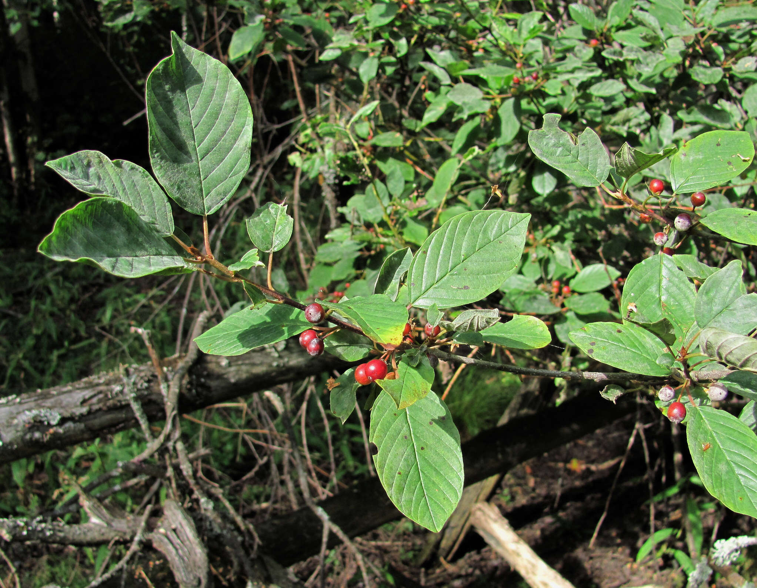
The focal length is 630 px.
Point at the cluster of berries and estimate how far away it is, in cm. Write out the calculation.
Location: (677, 221)
Edge pixels: (659, 246), (695, 192)
Apparent size = √((695 − 659)² + (246 − 192)²) = 65 px
Real size ≈ 3.3 cm
Depth = focal length × real size / apparent size = 630 × 3.3 / 65 = 32.0 cm
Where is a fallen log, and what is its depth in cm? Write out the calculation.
Location: (476, 460)
Edge pixels: (261, 548), (633, 402)
Apparent size = √((633 − 261)² + (548 − 402)²) = 400 px
Real size ≈ 48.6 cm
Depth = focal length × real size / apparent size = 630 × 48.6 / 400 = 76.5 cm
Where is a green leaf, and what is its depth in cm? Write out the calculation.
Location: (197, 129)
Edge pixels: (175, 33), (208, 213)
Apparent size = √((208 − 175)² + (213 − 33)²) = 183 px
Real size ≈ 7.2 cm
Depth = focal length × real size / apparent size = 630 × 7.2 / 183 = 24.8 cm
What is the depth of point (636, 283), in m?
0.311
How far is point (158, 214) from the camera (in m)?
0.237
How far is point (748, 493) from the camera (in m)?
0.258
